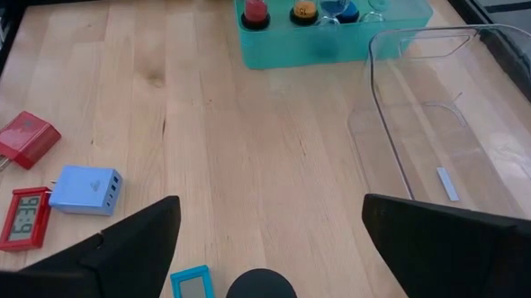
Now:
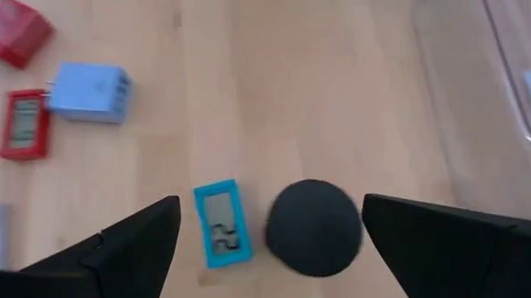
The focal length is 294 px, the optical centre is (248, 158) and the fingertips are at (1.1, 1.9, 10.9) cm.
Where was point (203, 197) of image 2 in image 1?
[180, 282]
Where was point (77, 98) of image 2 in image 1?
[74, 195]
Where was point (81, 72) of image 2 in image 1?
[81, 174]
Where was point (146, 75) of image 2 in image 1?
[134, 175]
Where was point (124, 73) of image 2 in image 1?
[117, 173]
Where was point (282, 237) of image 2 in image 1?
out of view
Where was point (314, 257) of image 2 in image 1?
out of view
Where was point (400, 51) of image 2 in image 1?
[340, 151]
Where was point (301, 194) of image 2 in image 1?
[252, 280]
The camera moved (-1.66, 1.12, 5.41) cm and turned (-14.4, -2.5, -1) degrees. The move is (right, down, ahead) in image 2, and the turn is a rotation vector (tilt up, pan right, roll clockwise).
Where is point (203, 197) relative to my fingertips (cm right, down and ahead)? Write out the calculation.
Same point in image 1: (180, 282)
Lens distortion: small
Corrected for the turn = (180, 282) rotated by (14.4, 2.5, 1) degrees = (196, 200)
Disparity in x = 196 - 203 = -7 px, too small to triangulate
Depth by eye ≈ 23.3 cm
Right of the camera = (x - centre x) * depth / focal length = (203 - 248) * 23.3 / 294 = -3.6 cm
Down from the camera = (y - centre y) * depth / focal length = (197 - 158) * 23.3 / 294 = 3.1 cm
Offset = (right, down, depth) - fingertips = (-3.6, 3.1, 23.3) - (1.1, 1.9, 10.9) = (-4.7, 1.2, 12.4) cm
Is that point where the fingertips would close? no
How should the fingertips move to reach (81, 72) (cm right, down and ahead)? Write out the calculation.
Same point in image 1: (81, 174)
Lens distortion: small
Corrected for the turn = (81, 174) rotated by (14.4, 2.5, 1) degrees = (95, 97)
Disparity in y = 97 - 72 = 25 px
Pixels from centre = 97 - 158 = -61 px
Depth = (focal length * move down - pixels from centre * move ahead) / disparity = (294 * 1.12 - (-61) * 5.41) / 25 = (329.28 - (-330.01)) / 25 = 659.29 / 25 = 26.4 cm
Right of the camera = (x - centre x) * depth / focal length = (81 - 248) * 26.4 / 294 = -15.0 cm
Down from the camera = (y - centre y) * depth / focal length = (72 - 158) * 26.4 / 294 = -7.7 cm
Offset = (right, down, depth) - fingertips = (-15.0, -7.7, 26.4) - (1.1, 1.9, 10.9) = (-16.1, -9.6, 15.5) cm
Is that point where the fingertips would close? no
